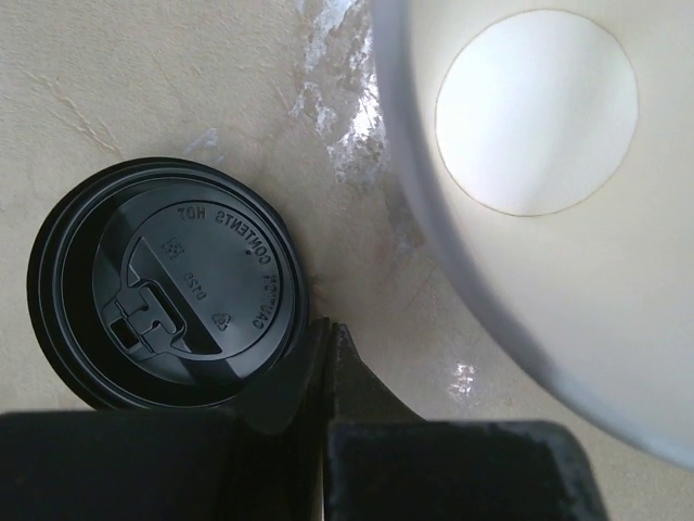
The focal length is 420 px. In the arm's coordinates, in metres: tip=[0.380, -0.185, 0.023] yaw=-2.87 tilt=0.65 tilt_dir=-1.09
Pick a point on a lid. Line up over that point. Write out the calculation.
Lid: at (168, 287)
Spot straight below the gripper: (335, 325)
Error right in the picture ≈ -0.058 m
Error up in the picture ≈ 0.015 m
Picture right, in the arm's axes = (cos(yaw), sin(yaw)) = (cos(-2.87), sin(-2.87)) = (-0.963, -0.268)
Picture up, in the arm's axes = (-sin(yaw), cos(yaw)) = (0.268, -0.963)
Move = error right × picture right + error up × picture up = -0.058 × (-0.963, -0.268) + 0.015 × (0.268, -0.963) = (0.060, 0.001) m
Target = tip + move = (0.380, -0.185) + (0.060, 0.001) = (0.440, -0.184) m
Length of the move = √(0.060² + 0.001²) = 0.060 m
Lined up already (within 0.02 m)? 0.060 ≥ 0.02, so no
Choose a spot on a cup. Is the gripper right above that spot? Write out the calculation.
Cup: at (521, 119)
Spot straight below the gripper: (335, 325)
Error right in the picture ≈ 0.059 m
Error up in the picture ≈ 0.072 m
Picture right, in the arm's axes = (cos(yaw), sin(yaw)) = (cos(-2.87), sin(-2.87)) = (-0.963, -0.268)
Picture up, in the arm's axes = (-sin(yaw), cos(yaw)) = (0.268, -0.963)
Move = error right × picture right + error up × picture up = 0.059 × (-0.963, -0.268) + 0.072 × (0.268, -0.963) = (-0.038, -0.085) m
Target = tip + move = (0.380, -0.185) + (-0.038, -0.085) = (0.342, -0.270) m
Length of the move = √((-0.038)² + (-0.085)²) = 0.093 m
Lined up (within 0.02 m)? 0.093 ≥ 0.02, so no
